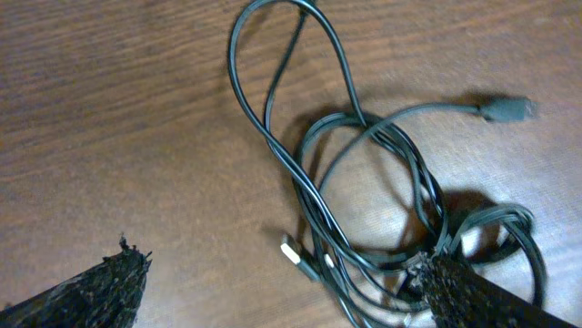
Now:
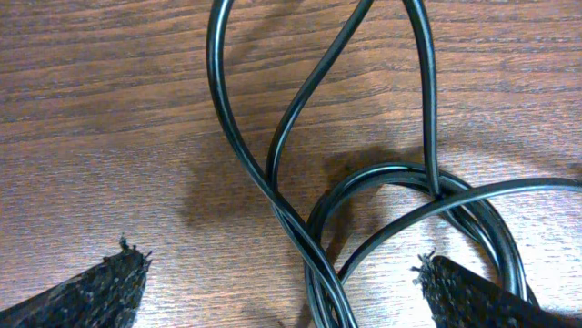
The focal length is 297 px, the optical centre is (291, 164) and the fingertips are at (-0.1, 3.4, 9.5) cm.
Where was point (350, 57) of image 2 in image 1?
[299, 53]
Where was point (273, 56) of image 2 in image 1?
[250, 59]
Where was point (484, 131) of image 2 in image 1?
[387, 85]
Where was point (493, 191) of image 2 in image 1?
[397, 119]
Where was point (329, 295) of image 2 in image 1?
[314, 202]
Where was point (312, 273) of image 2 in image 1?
[301, 191]
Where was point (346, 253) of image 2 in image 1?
[319, 177]
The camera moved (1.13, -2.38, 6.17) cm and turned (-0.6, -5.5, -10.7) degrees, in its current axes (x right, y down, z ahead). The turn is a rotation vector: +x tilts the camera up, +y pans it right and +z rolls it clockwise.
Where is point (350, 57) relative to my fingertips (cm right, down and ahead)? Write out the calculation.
In image 1: (299, 53)
Lens distortion: small
Corrected for the turn = (299, 53) rotated by (0.6, 5.5, 10.7) degrees = (349, 54)
Disparity in y = 54 - 57 = -3 px, too small to triangulate
Depth by eye ≈ 10.6 cm
Right of the camera = (x - centre x) × depth / focal length = (350 - 291) × 10.6 / 297 = 2.1 cm
Down from the camera = (y - centre y) × depth / focal length = (57 - 164) × 10.6 / 297 = -3.8 cm
From the fingertips = (right, down, depth) - fingertips = (2.1, -3.8, 10.6) - (-0.1, 3.4, 9.5) = (2.2, -7.2, 1.1) cm
Between the fingers? no
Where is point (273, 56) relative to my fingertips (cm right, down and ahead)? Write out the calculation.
In image 1: (250, 59)
Lens distortion: small
Corrected for the turn = (250, 59) rotated by (0.6, 5.5, 10.7) degrees = (299, 53)
Disparity in x = 299 - 273 = 26 px
Pixels from centre = 299 - 291 = 8 px
Depth = (focal length × move right - pixels from centre × move ahead) / disparity = (297 × 1.13 - 8 × 6.17) / 26 = (335.61 - 49.36) / 26 = 286.25 / 26 = 11.0 cm
Right of the camera = (x - centre x) × depth / focal length = (273 - 291) × 11.0 / 297 = -0.7 cm
Down from the camera = (y - centre y) × depth / focal length = (56 - 164) × 11.0 / 297 = -4.0 cm
From the fingertips = (right, down, depth) - fingertips = (-0.7, -4.0, 11.0) - (-0.1, 3.4, 9.5) = (-0.6, -7.4, 1.5) cm
Between the fingers? no
